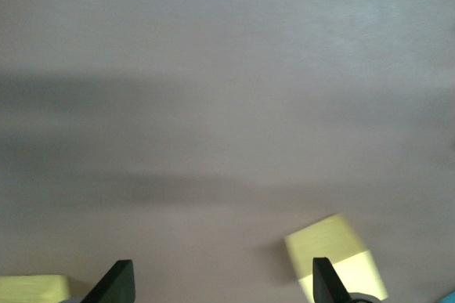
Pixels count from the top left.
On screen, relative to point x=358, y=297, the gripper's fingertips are higher.
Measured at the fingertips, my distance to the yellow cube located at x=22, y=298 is 0.244 m.
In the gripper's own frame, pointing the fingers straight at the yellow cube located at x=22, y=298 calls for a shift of 0.197 m left and 0.092 m down.
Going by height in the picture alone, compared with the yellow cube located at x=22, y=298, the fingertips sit higher.
